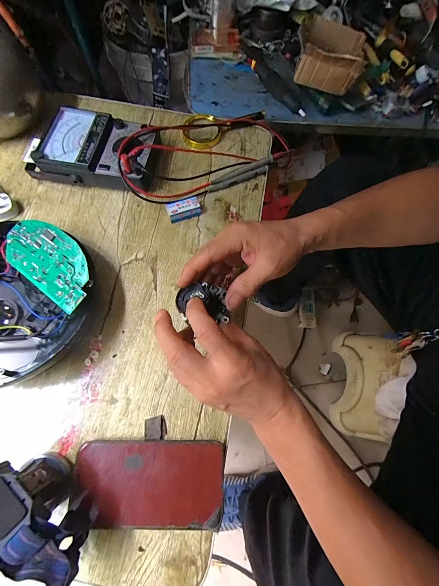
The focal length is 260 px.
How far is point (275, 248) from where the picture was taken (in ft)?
0.897

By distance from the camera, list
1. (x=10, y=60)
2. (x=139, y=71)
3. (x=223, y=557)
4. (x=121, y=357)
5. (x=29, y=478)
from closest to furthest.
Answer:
(x=29, y=478), (x=121, y=357), (x=10, y=60), (x=223, y=557), (x=139, y=71)

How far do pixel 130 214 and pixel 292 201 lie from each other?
1.595ft

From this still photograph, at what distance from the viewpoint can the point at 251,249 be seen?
0.279m

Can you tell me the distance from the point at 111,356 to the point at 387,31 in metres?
0.844

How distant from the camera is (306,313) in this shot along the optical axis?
829mm

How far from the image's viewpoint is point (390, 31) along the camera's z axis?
561mm

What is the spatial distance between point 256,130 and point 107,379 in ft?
1.559

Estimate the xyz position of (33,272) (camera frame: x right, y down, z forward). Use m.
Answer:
(-0.239, -0.026, 0.329)

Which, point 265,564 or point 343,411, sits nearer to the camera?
point 265,564

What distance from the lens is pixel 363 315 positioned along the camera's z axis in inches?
33.68

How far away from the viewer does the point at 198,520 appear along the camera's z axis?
0.267 m

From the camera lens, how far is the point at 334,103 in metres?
0.498

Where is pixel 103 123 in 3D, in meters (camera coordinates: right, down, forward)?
(-0.181, -0.264, 0.398)

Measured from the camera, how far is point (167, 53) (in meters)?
0.665

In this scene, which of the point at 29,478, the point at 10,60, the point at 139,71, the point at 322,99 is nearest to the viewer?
the point at 29,478

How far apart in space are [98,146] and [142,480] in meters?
0.451

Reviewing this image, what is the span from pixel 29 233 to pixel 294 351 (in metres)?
0.755

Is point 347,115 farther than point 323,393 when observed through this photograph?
No

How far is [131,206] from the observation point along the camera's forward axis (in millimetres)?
407

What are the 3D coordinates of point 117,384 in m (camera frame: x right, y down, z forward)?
(-0.129, 0.116, 0.323)

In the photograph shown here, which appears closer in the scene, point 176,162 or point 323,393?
point 176,162

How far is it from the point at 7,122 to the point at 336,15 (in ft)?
2.257
